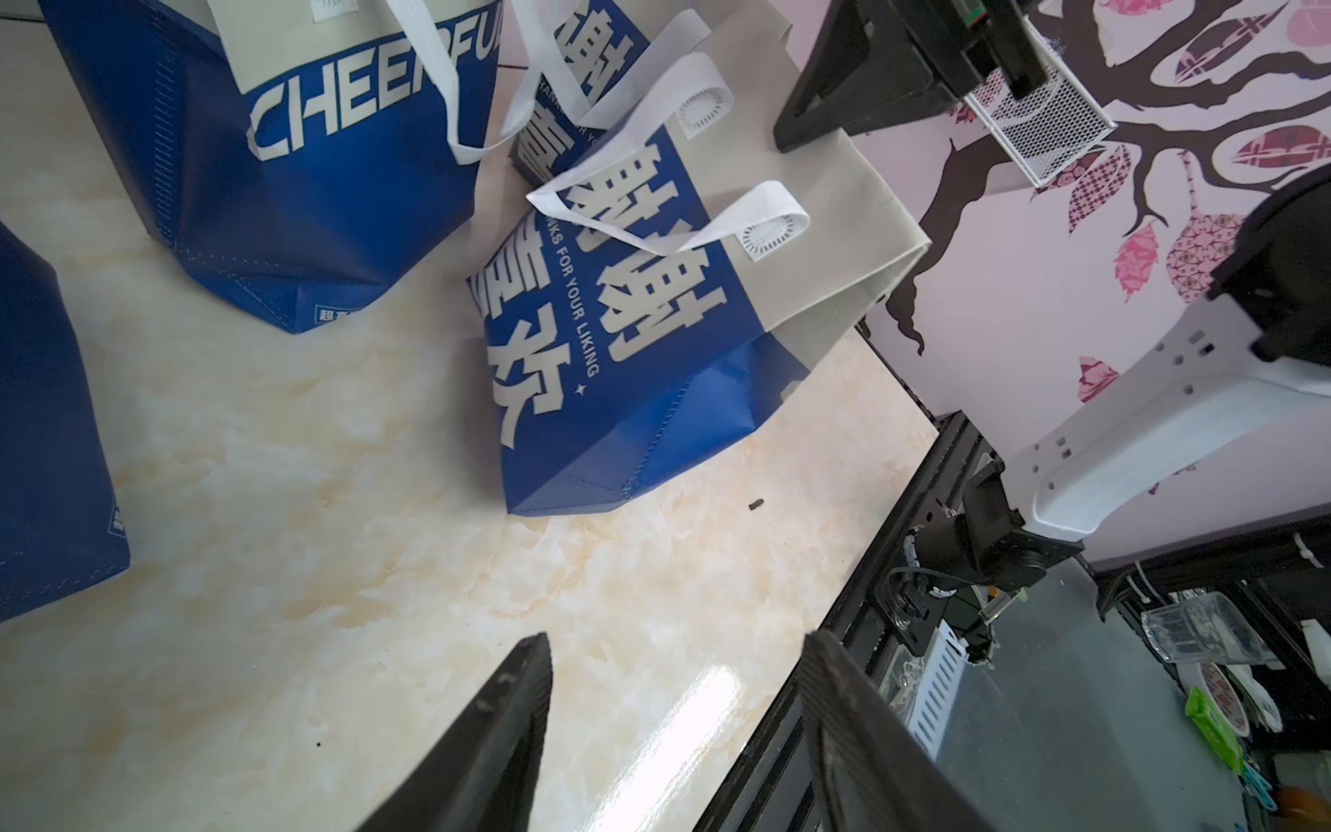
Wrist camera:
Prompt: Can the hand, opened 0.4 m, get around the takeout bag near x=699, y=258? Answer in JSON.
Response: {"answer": true}

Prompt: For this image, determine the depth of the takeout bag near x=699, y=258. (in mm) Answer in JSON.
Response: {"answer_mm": 232}

